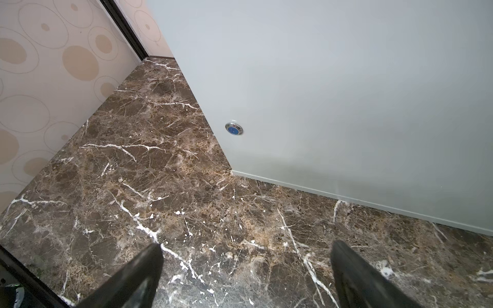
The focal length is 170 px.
[request] What planar move lines the claw up with the small round lock at [233, 128], no forward motion? (in cm) Format: JSON Positive means right and up.
[reply] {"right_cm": -1.5, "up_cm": 0.4}
[request] In this picture, how far from the camera is the small round lock at [233, 128]? (in cm) Format: JSON
[reply] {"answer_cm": 24.6}
